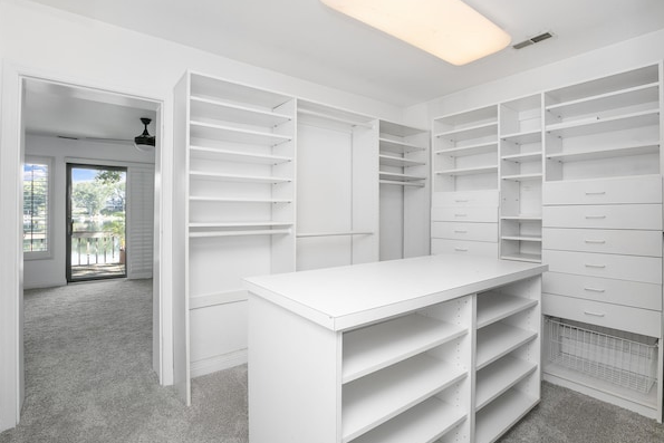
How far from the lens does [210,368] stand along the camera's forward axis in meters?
2.78

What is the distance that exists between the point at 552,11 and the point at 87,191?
7.40m

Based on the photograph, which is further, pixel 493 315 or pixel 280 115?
pixel 280 115

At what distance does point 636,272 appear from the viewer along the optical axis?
2.15 meters

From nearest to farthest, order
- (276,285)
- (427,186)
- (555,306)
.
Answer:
(276,285), (555,306), (427,186)

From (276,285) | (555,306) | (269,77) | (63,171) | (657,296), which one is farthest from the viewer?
(63,171)

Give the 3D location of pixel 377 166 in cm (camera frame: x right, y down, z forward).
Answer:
(46, -55, 335)

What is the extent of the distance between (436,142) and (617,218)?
1.68 m

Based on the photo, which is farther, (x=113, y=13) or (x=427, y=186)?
(x=427, y=186)

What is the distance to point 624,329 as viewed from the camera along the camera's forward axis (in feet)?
7.25

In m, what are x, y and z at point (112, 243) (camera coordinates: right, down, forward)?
(-4.49, 0.45, 6.92)

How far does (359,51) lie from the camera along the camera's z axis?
274 centimetres

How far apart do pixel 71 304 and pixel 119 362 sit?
2563mm

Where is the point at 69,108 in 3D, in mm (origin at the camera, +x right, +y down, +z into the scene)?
(-3312, -1427, 4259)

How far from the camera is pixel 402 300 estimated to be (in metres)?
1.30

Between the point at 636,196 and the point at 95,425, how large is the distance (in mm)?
3648

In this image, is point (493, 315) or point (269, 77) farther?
point (269, 77)

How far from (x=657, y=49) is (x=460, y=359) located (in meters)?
2.71

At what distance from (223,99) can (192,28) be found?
54 centimetres

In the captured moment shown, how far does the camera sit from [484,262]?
2.26 metres

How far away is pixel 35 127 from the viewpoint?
5243 millimetres

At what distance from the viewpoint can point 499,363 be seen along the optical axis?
2.14m

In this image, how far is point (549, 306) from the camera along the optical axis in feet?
8.35
